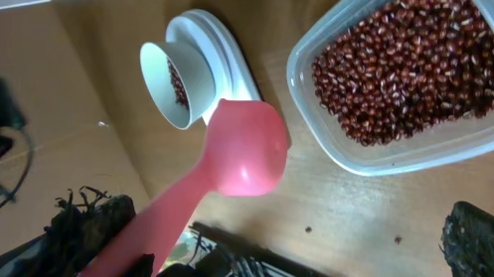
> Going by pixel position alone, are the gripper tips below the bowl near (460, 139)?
yes
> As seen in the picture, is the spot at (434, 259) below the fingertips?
yes
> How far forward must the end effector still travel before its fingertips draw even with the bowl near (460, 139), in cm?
9.1 cm
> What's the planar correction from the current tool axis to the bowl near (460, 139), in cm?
right: 9.7 cm, down: 3.0 cm
